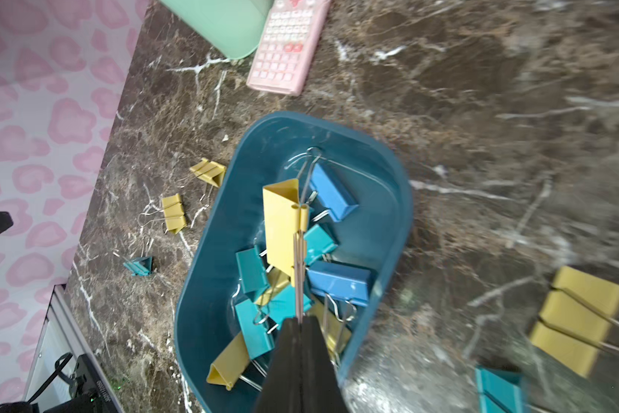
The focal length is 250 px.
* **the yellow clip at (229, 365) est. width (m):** 0.03
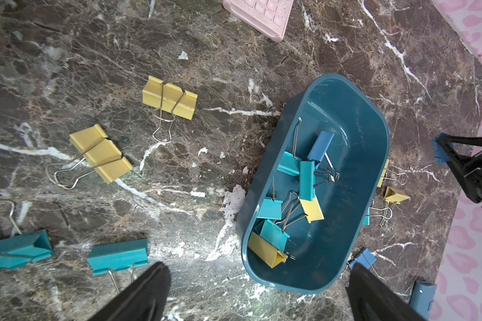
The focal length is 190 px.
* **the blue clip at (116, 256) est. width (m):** 0.03
